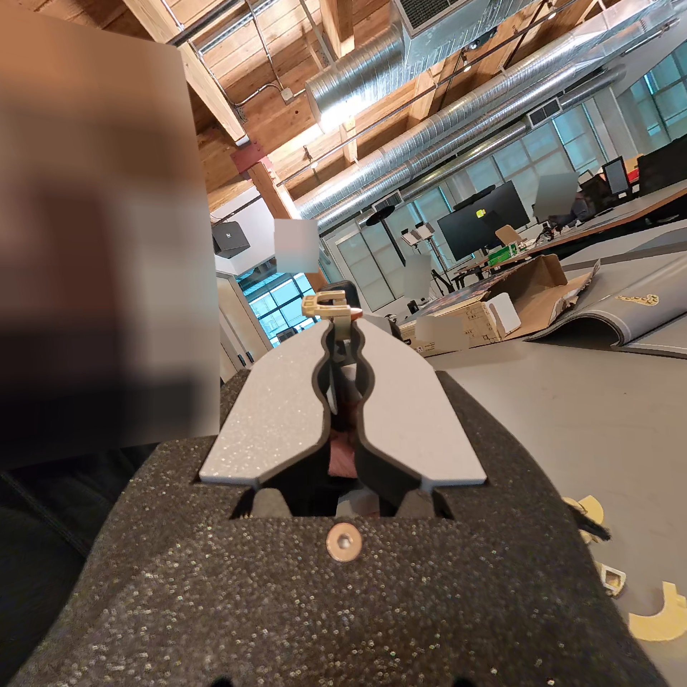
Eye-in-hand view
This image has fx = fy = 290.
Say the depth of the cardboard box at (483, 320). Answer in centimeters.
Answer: About 46.5 centimeters.
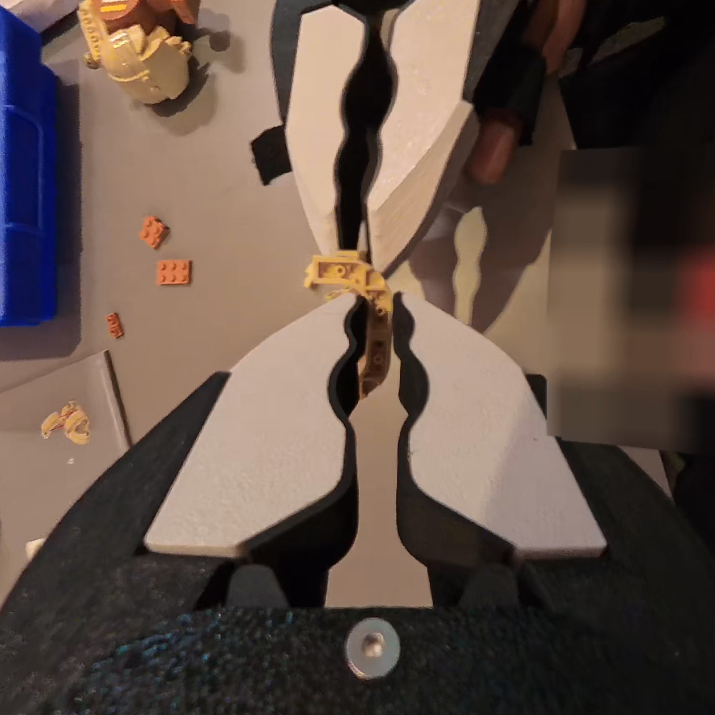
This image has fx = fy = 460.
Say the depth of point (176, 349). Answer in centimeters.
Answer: About 31.3 centimeters.
